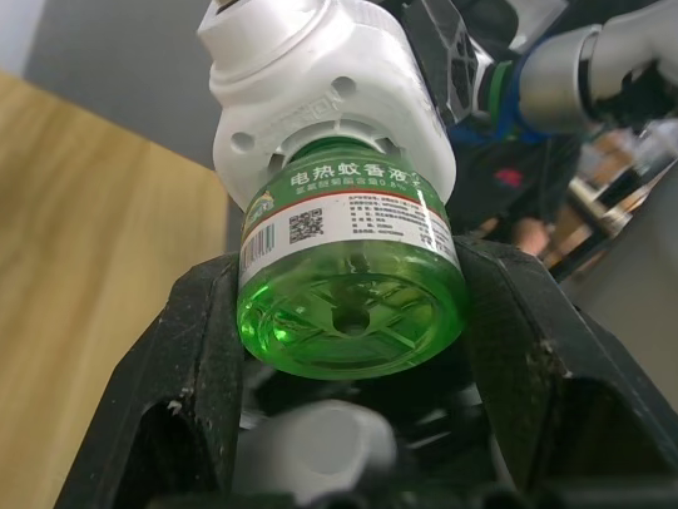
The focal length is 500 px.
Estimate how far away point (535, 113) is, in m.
0.327
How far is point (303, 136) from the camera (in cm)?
11.0
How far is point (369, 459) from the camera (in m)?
0.351
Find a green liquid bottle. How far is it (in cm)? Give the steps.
Pixel: (354, 292)
Opposite edges: (240, 253), (458, 265)
Size in the image = sqrt((458 - 240)**2 + (265 - 253)**2) = 218 px
Real size ~ 3.9 cm
Depth = focal length * real size / size in the image = 500 * 3.9 / 218 = 8.9 cm
